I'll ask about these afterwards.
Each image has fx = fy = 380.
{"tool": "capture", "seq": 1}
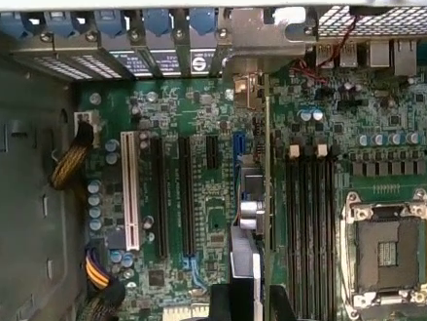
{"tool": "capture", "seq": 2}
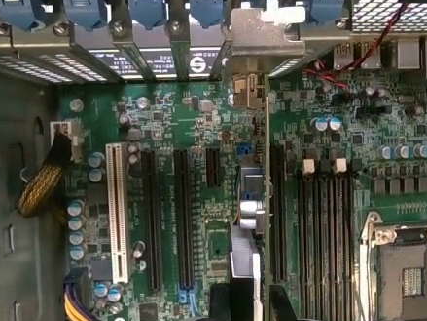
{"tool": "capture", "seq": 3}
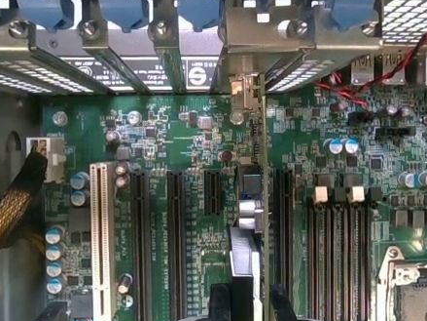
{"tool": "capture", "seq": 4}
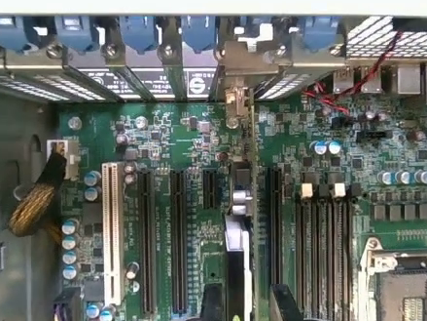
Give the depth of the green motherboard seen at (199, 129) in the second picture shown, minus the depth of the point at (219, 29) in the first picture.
73 millimeters
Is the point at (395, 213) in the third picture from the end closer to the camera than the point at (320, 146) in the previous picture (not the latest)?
No
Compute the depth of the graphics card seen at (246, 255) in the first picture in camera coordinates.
129 millimeters
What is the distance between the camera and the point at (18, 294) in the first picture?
194 millimeters
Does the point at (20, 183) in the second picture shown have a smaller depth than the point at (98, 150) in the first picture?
Yes
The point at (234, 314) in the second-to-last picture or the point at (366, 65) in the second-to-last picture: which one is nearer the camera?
The point at (234, 314) in the second-to-last picture
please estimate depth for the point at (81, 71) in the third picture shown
149 millimeters
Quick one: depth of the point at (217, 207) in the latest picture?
249 millimeters
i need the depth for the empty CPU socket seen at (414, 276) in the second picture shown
266 millimeters
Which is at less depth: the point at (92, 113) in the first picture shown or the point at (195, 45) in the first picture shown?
The point at (195, 45) in the first picture shown
